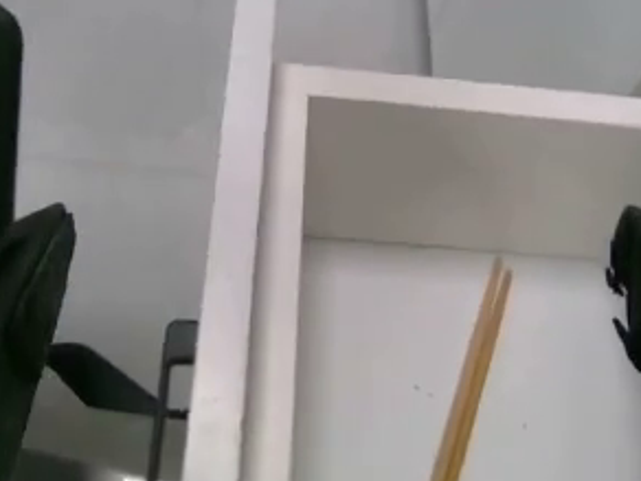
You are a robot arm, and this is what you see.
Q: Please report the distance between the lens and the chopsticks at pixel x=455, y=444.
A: 39.6 centimeters
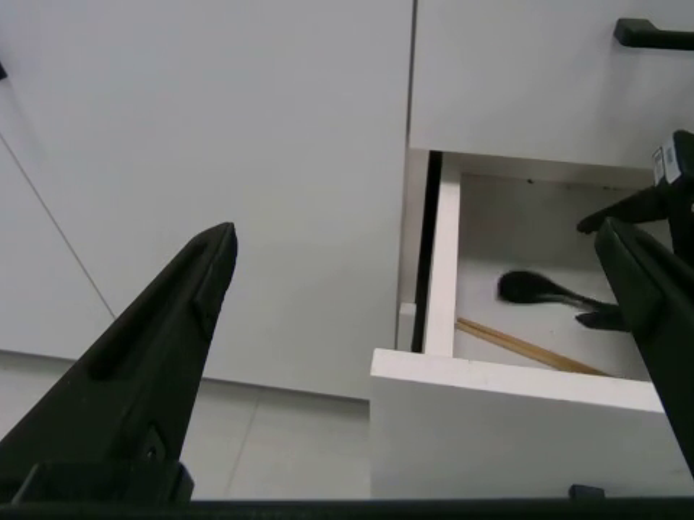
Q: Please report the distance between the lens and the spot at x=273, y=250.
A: 51.6 centimeters
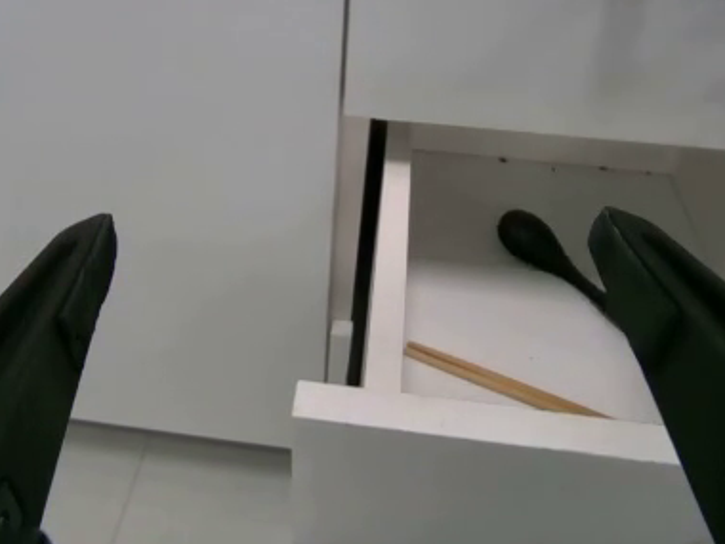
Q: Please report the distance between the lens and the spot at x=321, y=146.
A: 42.2 centimeters
